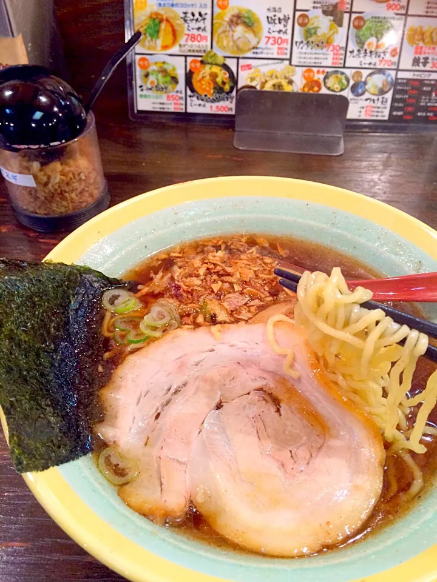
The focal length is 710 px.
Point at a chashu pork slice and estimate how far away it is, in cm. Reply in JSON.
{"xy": [243, 439], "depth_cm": 32.6}
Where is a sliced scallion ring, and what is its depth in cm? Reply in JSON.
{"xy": [117, 467], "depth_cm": 30.9}
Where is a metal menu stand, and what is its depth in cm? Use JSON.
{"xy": [291, 122], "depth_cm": 50.5}
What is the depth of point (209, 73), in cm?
50.5
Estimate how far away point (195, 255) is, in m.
0.399
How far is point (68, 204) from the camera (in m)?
0.428
